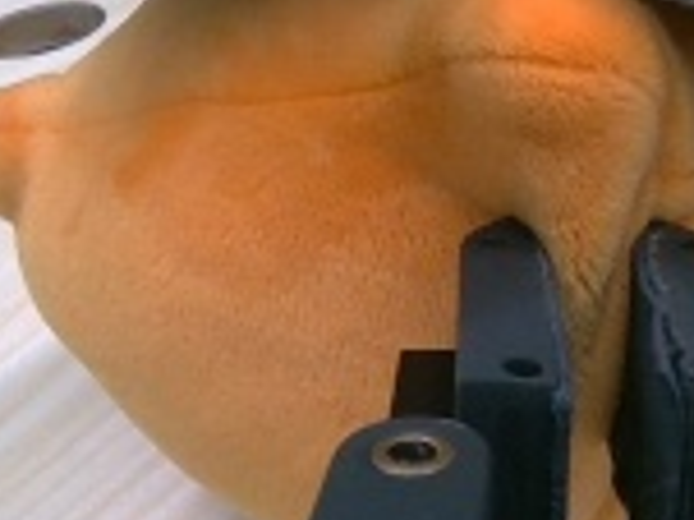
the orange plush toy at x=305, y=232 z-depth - 11 centimetres.
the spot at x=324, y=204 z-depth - 11 centimetres.
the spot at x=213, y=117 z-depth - 12 centimetres.
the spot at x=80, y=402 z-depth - 22 centimetres.
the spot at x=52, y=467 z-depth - 21 centimetres.
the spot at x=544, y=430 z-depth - 8 centimetres.
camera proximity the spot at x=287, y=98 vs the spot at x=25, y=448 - The spot at x=287, y=98.
